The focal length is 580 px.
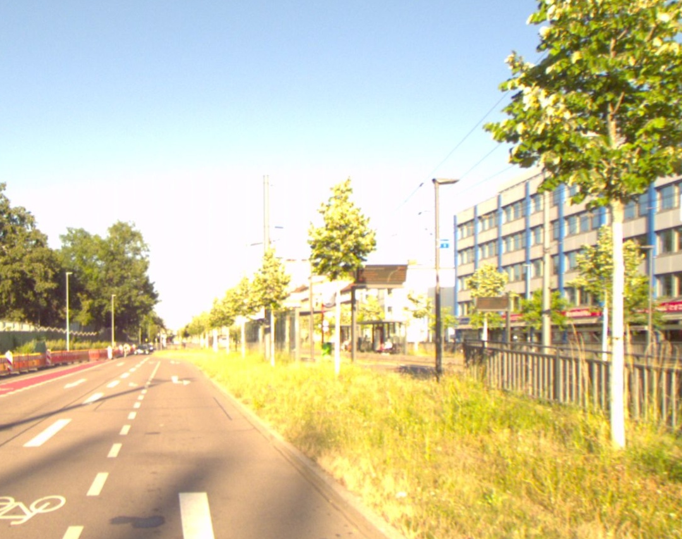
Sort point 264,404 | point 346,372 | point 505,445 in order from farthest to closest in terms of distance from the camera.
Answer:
point 346,372 > point 264,404 > point 505,445

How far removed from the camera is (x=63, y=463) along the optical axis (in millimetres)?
7016

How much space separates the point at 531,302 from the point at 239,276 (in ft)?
106

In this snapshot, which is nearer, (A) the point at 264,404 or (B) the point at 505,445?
(B) the point at 505,445

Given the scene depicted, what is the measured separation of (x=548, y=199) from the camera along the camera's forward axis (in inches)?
267

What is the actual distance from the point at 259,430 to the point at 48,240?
6537 centimetres

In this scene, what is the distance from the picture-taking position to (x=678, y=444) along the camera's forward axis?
683 cm

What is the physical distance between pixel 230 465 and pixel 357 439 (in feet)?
6.39

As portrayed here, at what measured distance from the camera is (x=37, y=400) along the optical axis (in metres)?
14.8

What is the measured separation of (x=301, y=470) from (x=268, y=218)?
2419 cm

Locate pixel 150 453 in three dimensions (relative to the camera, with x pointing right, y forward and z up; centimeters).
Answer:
(-277, 787, -268)

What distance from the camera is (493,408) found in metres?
10.1

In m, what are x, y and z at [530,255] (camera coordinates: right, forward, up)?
(17.76, 68.73, 0.94)

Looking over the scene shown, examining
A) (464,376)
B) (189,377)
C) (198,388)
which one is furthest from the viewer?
(189,377)

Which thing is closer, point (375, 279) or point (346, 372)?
point (346, 372)

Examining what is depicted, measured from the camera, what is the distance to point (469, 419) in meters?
8.50

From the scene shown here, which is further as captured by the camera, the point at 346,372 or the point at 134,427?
the point at 346,372

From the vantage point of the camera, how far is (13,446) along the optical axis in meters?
8.05

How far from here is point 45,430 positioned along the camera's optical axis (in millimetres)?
9613

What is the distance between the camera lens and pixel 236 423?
35.6 ft

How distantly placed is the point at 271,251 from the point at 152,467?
19369 mm

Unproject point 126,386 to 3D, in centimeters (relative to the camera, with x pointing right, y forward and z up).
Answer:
(-770, 1939, -415)

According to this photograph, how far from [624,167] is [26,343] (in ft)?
167
